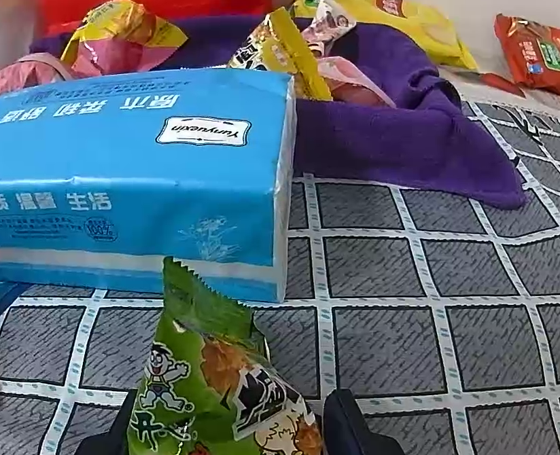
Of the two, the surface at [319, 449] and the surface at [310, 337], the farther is the surface at [310, 337].
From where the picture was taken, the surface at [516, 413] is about 4.4 in away.
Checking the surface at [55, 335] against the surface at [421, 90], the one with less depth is the surface at [55, 335].
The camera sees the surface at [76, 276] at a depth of 5.6 in.
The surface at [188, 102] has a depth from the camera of 5.4 in.
